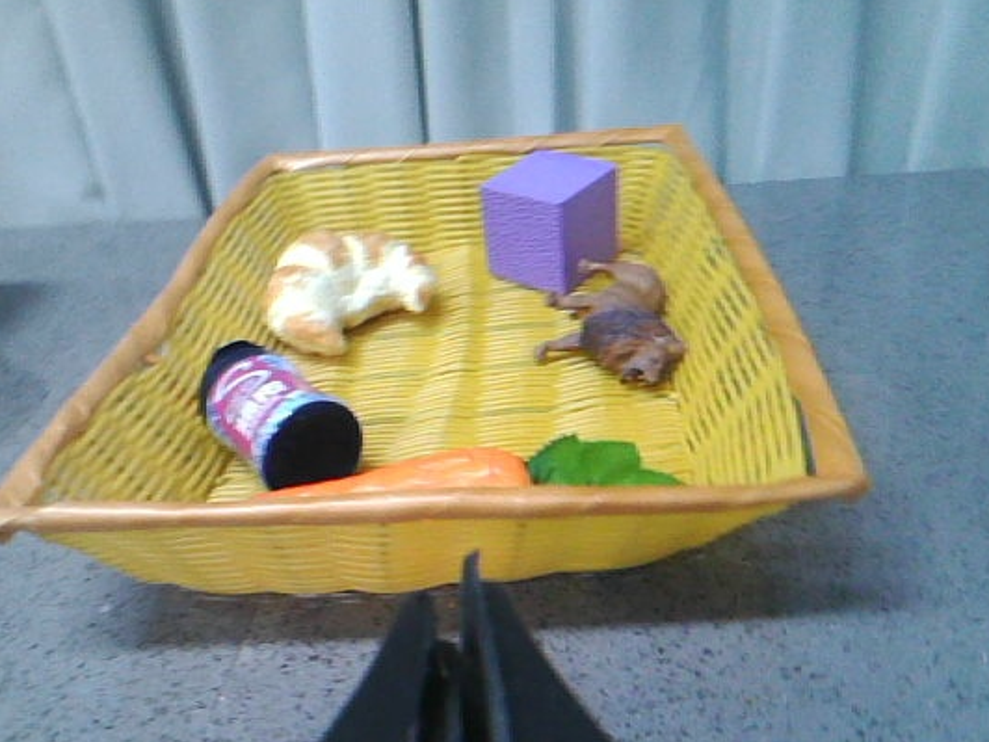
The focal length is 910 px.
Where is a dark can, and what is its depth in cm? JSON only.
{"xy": [281, 415], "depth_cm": 37.0}
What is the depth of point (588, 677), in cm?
30.5
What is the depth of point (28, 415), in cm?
51.0
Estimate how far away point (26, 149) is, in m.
0.777
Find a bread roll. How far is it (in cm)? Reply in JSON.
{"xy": [341, 287], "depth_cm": 51.6}
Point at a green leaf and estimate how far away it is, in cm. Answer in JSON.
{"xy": [597, 465], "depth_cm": 32.5}
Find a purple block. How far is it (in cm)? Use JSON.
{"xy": [549, 218], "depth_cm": 51.6}
